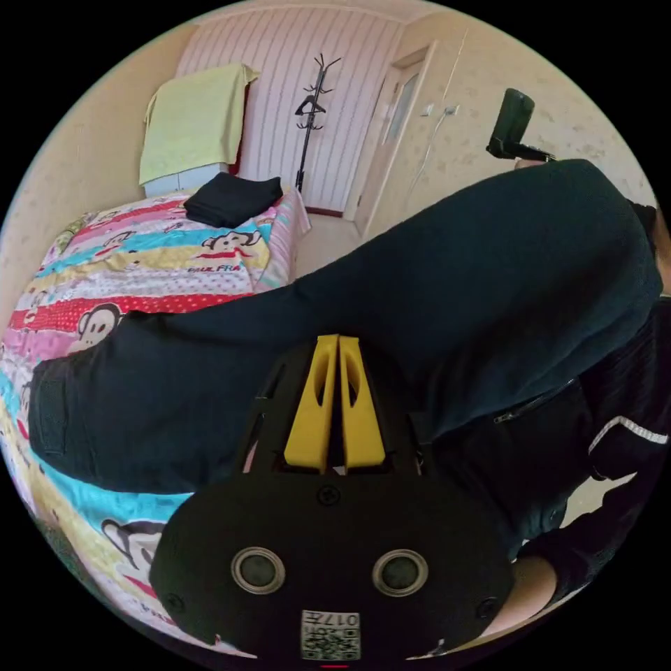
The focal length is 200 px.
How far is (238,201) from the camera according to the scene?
0.543m

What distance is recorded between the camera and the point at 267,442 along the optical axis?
0.211 ft

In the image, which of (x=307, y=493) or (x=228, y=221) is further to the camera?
(x=228, y=221)

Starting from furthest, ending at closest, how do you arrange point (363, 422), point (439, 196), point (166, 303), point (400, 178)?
point (400, 178)
point (439, 196)
point (166, 303)
point (363, 422)

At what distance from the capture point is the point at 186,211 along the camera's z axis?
56.0cm

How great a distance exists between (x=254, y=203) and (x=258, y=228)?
0.527ft

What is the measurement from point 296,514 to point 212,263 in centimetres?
52.3

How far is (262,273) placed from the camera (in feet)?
1.366

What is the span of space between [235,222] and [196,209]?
0.670ft

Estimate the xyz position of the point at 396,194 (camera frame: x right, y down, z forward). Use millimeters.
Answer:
(440, -1086, 1170)

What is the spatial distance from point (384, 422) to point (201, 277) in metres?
0.467

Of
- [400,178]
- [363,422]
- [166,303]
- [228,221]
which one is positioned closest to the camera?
[363,422]

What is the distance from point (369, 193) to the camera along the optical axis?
1.738 m

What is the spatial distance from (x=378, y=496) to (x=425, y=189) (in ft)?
4.388

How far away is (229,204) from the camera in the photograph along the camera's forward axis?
52.8cm

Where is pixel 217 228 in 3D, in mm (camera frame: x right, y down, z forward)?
(-405, -382, 526)

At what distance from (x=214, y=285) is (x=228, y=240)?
8.80 inches

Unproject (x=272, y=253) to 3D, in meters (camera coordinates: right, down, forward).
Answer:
(-0.173, -0.237, 0.478)

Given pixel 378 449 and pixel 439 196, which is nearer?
pixel 378 449

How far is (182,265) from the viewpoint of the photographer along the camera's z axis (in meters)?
0.391

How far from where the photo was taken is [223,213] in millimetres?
512

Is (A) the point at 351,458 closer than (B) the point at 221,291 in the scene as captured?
Yes

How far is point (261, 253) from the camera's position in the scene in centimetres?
45.2
